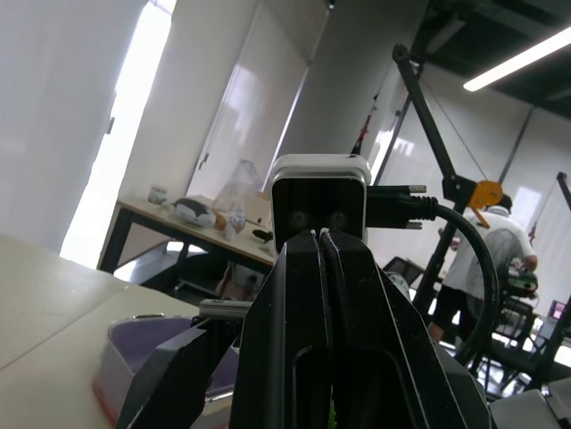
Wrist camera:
the point at (39, 354) z-depth: 415 millimetres
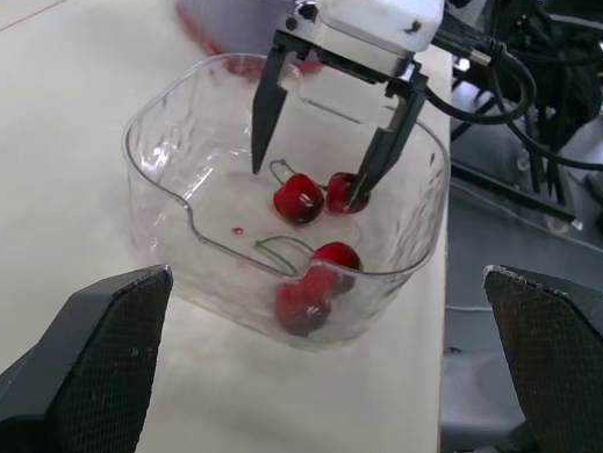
the point at (408, 431) z-depth: 220 millimetres
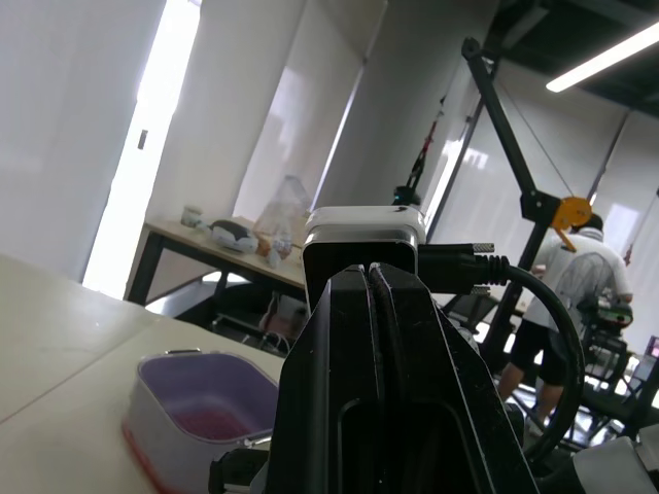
the point at (107, 300) z-depth: 685 millimetres
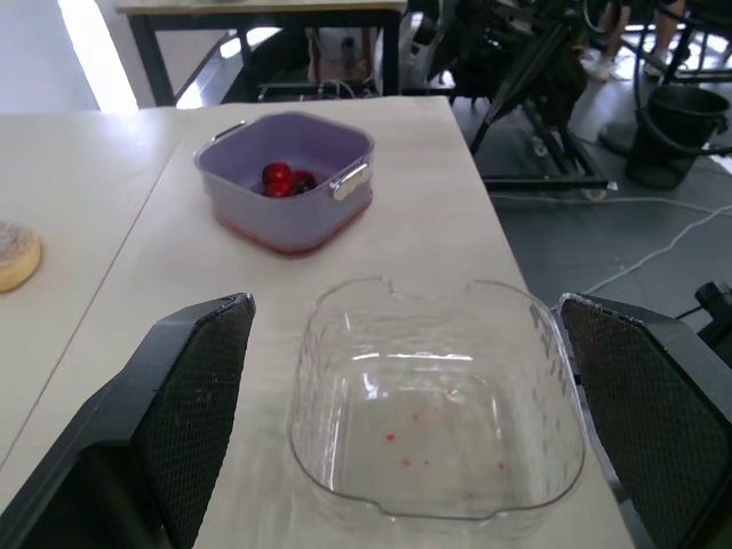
the point at (233, 380) z-depth: 87 millimetres
